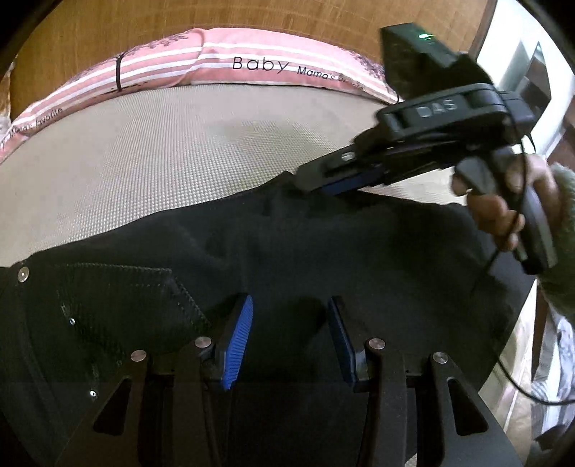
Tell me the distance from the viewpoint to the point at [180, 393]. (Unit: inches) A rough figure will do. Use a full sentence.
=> In this image, the depth of the point at [180, 393] is roughly 2 in.
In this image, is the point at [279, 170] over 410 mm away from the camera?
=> No
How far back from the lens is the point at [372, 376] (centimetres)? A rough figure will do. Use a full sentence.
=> Seen from the camera, the point at [372, 376] lies at a depth of 6 cm.
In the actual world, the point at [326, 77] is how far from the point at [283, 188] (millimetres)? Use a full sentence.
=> The vector from the point at [326, 77] to the point at [283, 188] has a length of 330 mm.
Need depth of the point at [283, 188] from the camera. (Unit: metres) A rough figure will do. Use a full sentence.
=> From the lens, the point at [283, 188] is about 0.16 m away.
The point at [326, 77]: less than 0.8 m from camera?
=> Yes
